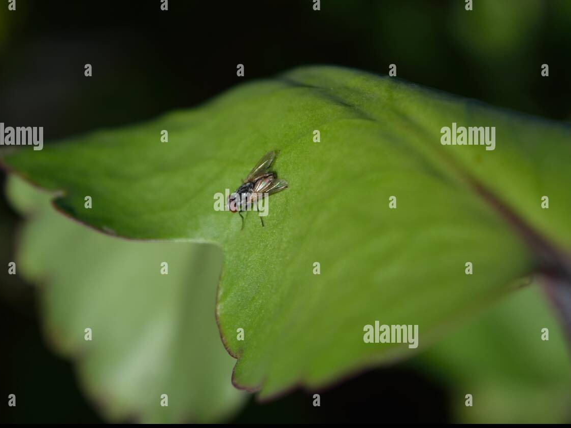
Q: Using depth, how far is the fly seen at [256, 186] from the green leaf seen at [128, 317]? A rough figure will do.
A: about 54 mm
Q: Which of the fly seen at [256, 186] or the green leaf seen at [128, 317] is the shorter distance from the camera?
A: the fly
